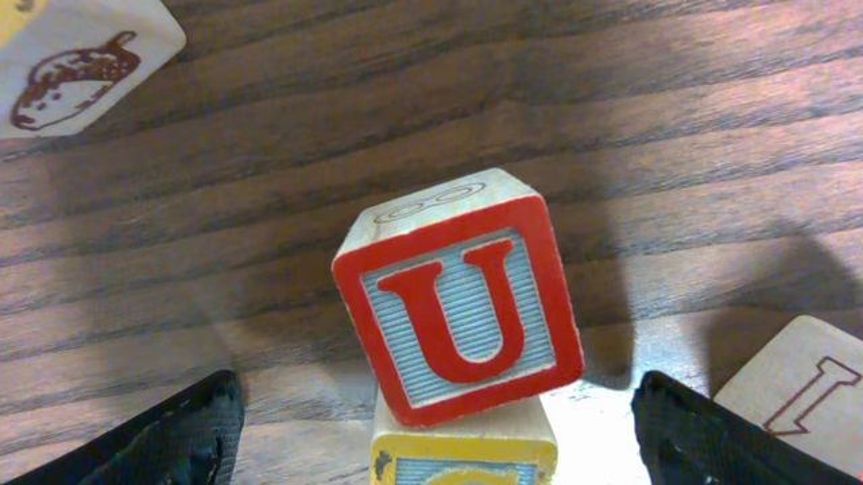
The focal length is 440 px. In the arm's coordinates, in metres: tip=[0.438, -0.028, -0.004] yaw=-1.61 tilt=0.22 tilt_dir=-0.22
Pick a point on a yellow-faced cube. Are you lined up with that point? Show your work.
Yellow-faced cube: pixel (465, 458)
Spot straight below the gripper: (429, 387)
Gap right in the image ≈ 0.005 m
Gap up in the image ≈ 0.007 m (measured parallel to the ground, though from here the point appears below the landing spot)
Image right, in the arm's axes = (cos(yaw), sin(yaw)) = (cos(-1.61), sin(-1.61)) = (-0.039, -0.999)
Image up, in the arm's axes = (-sin(yaw), cos(yaw)) = (0.999, -0.039)
Move = gap right * image right + gap up * image up = 0.005 * (-0.039, -0.999) + 0.007 * (0.999, -0.039) = (0.007, -0.005) m
New position = tip + move = (0.438, -0.028) + (0.007, -0.005) = (0.445, -0.033) m
Length of the move = sqrt(0.007^2 + (-0.005)^2) = 0.009 m
Lined up (within 0.02 m)? 0.009 < 0.02, so yes
